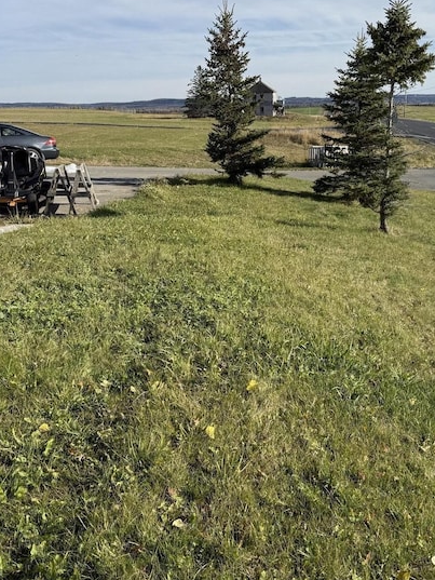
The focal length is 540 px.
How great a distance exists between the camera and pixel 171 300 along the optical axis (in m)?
5.50

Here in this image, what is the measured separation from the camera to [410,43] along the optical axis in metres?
10.5

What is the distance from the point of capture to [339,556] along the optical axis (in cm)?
275

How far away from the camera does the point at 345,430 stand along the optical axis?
12.6ft

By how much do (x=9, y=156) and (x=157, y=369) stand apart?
25.6ft

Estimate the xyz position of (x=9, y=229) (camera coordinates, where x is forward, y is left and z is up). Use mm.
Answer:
(8995, 3406, 979)

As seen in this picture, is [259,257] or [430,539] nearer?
[430,539]

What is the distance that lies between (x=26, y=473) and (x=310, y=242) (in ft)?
24.2

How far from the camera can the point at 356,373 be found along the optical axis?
4.66m

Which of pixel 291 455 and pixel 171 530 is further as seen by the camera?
pixel 291 455

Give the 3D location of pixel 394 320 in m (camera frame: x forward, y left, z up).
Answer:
(6.10, -2.02, -0.35)

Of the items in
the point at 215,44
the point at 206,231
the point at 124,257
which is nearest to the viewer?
the point at 124,257

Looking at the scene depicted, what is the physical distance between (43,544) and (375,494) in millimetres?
1931

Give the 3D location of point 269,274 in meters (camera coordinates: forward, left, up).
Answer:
(6.70, -0.64, 0.18)

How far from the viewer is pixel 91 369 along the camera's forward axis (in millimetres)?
4132

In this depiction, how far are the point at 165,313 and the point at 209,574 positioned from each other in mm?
2897

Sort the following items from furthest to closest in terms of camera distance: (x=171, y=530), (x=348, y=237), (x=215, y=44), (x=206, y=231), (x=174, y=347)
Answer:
(x=215, y=44) → (x=348, y=237) → (x=206, y=231) → (x=174, y=347) → (x=171, y=530)

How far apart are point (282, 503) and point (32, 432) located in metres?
1.61

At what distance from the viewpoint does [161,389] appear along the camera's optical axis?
395 centimetres

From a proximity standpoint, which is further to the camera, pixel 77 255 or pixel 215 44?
pixel 215 44

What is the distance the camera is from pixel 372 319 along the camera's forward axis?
5.95 meters

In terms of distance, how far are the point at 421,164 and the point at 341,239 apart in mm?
22955

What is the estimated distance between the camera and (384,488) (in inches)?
131
